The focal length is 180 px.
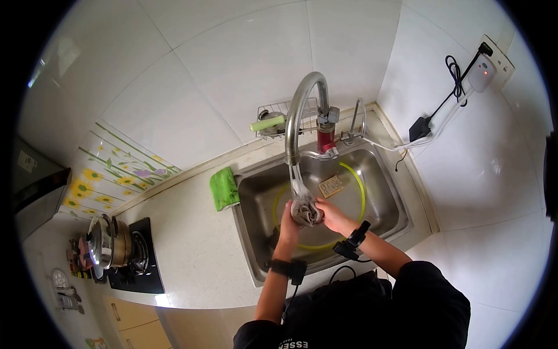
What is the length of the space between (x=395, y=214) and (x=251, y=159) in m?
0.614

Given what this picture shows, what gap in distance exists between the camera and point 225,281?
56.0 centimetres

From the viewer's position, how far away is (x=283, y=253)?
1.420ft

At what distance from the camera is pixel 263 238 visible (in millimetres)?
776

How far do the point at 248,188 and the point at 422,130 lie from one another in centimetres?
68.7

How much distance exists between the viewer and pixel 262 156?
706mm

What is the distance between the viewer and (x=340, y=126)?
678 mm

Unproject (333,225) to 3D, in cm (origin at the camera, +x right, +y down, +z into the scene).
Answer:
(12.5, 12.5, 44.4)

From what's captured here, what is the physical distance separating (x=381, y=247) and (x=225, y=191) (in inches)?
21.54

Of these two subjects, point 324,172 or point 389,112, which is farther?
point 324,172

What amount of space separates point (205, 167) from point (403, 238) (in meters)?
0.817

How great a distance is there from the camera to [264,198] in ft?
2.724

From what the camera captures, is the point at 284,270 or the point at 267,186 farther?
the point at 267,186

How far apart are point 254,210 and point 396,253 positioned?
2.029 feet

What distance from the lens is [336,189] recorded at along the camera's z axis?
2.544 feet

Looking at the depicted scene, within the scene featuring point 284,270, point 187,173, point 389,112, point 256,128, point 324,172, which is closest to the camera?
point 284,270

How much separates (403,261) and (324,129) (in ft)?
1.335

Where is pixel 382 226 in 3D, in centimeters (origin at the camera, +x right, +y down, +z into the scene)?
(42.2, 21.6, 67.9)

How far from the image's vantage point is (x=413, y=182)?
1.806 feet

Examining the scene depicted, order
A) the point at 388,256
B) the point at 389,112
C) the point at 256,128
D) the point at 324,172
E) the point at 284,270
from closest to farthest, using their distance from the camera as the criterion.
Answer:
the point at 388,256 → the point at 284,270 → the point at 256,128 → the point at 389,112 → the point at 324,172

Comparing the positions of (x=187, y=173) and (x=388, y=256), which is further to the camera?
(x=187, y=173)

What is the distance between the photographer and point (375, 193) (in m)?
0.702

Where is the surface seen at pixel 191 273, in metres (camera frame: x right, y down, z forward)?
(-0.382, 0.393, 0.581)
